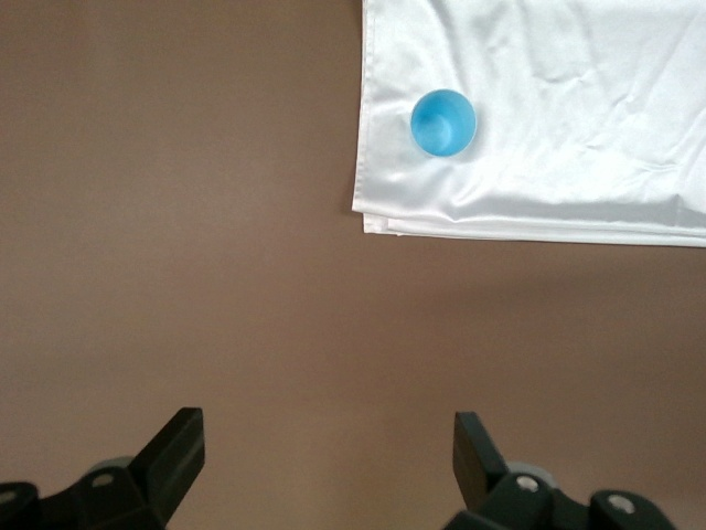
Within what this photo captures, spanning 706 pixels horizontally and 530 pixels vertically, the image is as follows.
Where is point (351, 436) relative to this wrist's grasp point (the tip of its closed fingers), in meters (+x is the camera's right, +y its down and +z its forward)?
(0.003, 0.186, 0.470)

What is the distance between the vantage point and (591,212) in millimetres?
575

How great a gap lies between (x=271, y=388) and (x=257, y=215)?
0.250 meters

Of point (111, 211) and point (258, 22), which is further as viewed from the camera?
point (111, 211)

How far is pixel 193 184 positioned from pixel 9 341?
0.362 m

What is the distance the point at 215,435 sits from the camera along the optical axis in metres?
0.637

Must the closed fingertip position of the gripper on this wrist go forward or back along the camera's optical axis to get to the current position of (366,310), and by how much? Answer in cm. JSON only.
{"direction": "forward", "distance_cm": 44.1}

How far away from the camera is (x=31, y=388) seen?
2.068ft

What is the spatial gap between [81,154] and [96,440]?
421 millimetres

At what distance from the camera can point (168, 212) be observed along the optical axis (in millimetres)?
589

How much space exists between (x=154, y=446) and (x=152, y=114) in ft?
1.840

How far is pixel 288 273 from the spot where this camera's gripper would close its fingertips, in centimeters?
44.7

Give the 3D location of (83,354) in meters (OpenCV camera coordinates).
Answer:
(-0.401, 0.125, 0.622)

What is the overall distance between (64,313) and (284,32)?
19.63 inches

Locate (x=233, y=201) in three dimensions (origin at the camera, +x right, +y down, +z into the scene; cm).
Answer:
(-16.9, -9.3, 58.6)

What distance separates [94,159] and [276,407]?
431 mm

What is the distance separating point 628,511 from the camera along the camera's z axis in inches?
3.65

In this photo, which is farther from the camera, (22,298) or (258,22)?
(22,298)

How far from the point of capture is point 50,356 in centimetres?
62.3

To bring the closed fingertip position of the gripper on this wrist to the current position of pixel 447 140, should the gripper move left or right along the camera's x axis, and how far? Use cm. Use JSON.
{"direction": "right", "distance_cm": 12.4}

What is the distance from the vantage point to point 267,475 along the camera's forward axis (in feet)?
2.119

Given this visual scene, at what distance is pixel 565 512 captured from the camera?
0.101 metres

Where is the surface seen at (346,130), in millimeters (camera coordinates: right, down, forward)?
(-13, -185, 570)

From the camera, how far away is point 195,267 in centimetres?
60.0

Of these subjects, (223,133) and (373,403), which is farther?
(373,403)
